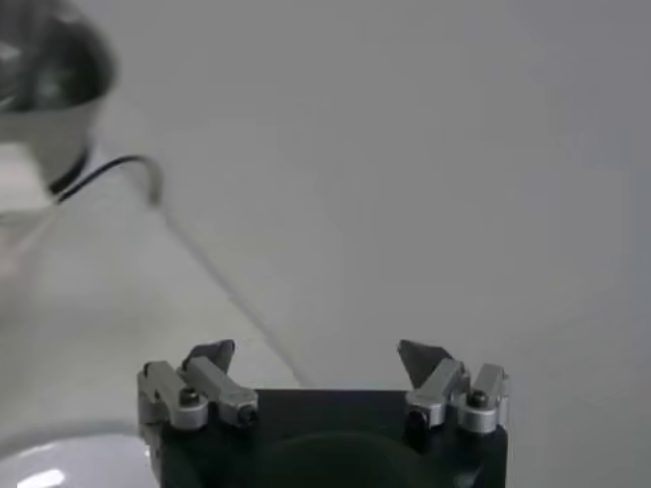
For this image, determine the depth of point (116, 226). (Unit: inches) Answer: ~18.2 inches
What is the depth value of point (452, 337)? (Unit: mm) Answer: ~428 millimetres
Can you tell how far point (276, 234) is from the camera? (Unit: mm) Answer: ~522 millimetres
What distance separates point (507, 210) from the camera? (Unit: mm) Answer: ~385 millimetres
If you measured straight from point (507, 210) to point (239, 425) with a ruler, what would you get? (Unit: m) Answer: ~0.322 metres
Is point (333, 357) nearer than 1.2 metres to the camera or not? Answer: yes
